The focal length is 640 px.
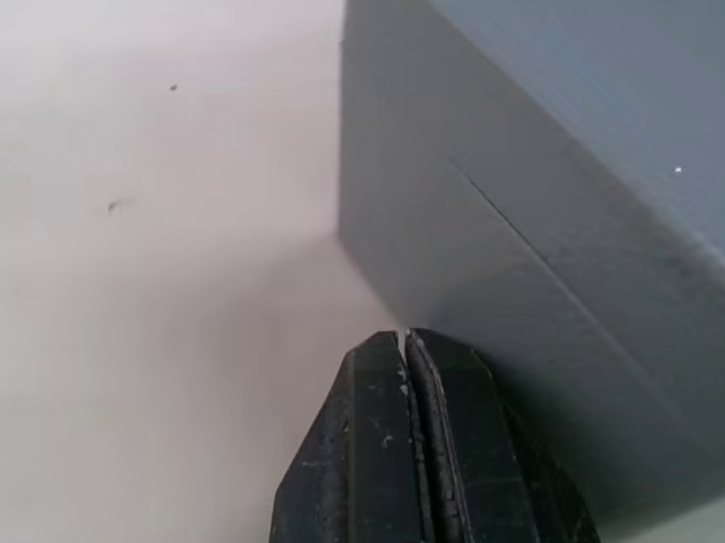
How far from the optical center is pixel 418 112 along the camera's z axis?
74 millimetres

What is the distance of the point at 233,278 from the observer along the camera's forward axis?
10.9 centimetres

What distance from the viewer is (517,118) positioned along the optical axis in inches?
2.44

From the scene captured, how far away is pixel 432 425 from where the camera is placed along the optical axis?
0.223 ft

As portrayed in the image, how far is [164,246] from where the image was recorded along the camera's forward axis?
111 mm

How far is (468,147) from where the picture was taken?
69mm

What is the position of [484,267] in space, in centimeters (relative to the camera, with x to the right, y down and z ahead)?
(1.4, 0.0, 7.4)

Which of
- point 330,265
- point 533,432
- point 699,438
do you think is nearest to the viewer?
point 699,438

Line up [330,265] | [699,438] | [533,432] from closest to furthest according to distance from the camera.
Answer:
[699,438]
[533,432]
[330,265]

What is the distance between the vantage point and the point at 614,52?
0.206 ft

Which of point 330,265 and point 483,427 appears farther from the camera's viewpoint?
point 330,265

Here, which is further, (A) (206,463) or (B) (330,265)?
(B) (330,265)

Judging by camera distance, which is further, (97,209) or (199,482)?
(97,209)

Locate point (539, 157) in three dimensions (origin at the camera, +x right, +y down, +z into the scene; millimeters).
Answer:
(17, -11, 61)

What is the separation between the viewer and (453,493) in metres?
0.060

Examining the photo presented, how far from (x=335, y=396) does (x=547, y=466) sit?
0.082 ft

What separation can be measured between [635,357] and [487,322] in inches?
0.79

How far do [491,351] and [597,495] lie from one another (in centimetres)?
2.1

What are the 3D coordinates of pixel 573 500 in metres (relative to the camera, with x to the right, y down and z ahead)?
(0.022, 0.023, 0.065)

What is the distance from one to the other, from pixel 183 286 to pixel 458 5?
0.064 metres

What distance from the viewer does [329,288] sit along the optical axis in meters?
0.110
